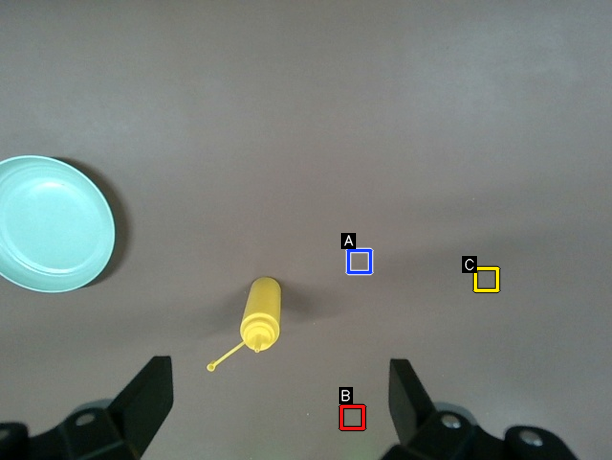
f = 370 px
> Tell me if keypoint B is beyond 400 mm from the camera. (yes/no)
yes
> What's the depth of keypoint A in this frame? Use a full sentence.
From the lens, keypoint A is about 577 mm away.
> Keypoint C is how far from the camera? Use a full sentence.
The depth of keypoint C is 593 mm.
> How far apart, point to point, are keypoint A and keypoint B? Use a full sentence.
As the crow flies, keypoint A to keypoint B is 283 mm.
